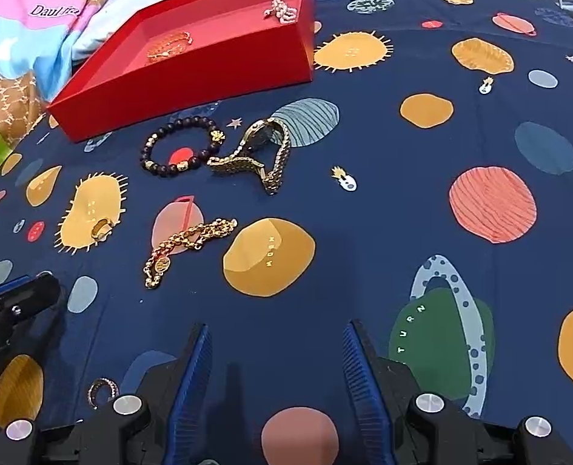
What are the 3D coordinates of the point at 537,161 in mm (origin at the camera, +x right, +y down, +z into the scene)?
(139, -40, 172)

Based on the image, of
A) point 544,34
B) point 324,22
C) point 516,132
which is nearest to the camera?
point 516,132

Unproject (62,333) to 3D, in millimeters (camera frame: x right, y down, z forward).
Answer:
(-131, 59, 186)

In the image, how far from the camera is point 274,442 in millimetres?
128

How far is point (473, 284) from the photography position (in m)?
0.144

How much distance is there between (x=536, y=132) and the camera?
0.184 meters

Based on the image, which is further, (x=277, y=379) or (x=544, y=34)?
(x=544, y=34)

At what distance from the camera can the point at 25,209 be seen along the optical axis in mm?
281

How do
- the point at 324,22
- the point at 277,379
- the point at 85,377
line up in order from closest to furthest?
the point at 277,379
the point at 85,377
the point at 324,22

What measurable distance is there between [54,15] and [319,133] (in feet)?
2.107

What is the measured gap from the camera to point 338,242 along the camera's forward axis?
176mm

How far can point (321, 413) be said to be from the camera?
131 millimetres

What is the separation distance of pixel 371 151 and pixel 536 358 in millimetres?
139

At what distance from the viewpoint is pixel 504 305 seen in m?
0.135

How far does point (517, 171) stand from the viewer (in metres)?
0.171

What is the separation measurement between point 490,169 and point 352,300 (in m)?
0.103

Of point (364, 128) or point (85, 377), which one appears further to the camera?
point (364, 128)

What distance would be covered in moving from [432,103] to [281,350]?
17.6cm

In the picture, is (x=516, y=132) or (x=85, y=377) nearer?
(x=85, y=377)

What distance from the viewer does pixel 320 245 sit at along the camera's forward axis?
177 mm

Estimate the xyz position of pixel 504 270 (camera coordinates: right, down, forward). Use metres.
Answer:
(0.095, 0.016, 0.143)

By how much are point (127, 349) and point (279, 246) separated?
0.093 meters

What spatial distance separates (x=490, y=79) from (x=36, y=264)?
0.351 metres
